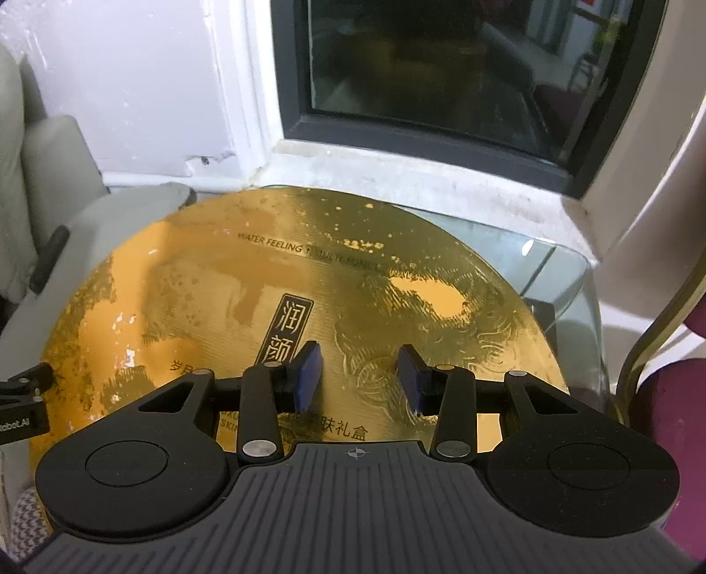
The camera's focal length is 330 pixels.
point (x=444, y=175) z distance from camera (inches) = 18.4
nearer of point (x=513, y=419) and point (x=441, y=253) = point (x=513, y=419)
measured depth of point (x=503, y=151) (inches) = 16.8
farthest of point (x=625, y=178) and point (x=137, y=164) = point (x=137, y=164)
real distance point (x=553, y=236) to point (x=513, y=419) (inches) = 17.4
